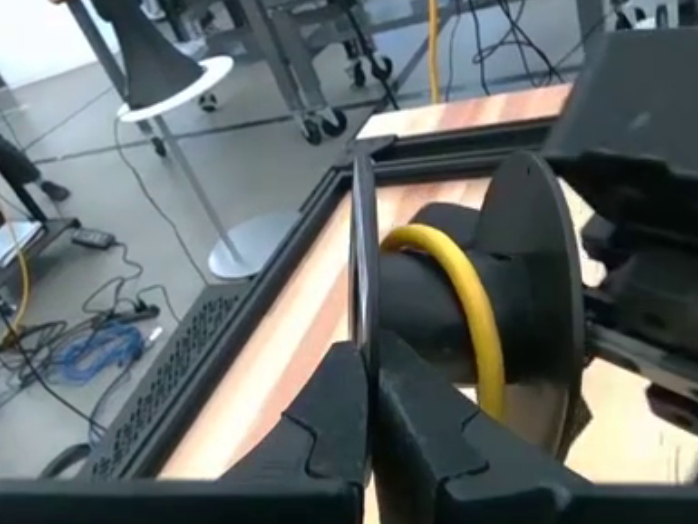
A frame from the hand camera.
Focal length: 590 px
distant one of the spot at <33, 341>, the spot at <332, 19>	The spot at <332, 19>
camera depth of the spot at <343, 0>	2.48 metres
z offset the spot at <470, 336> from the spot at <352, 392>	0.04 metres
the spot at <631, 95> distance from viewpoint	0.13 metres
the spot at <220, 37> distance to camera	3.26 metres
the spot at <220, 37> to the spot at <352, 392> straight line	3.50 metres
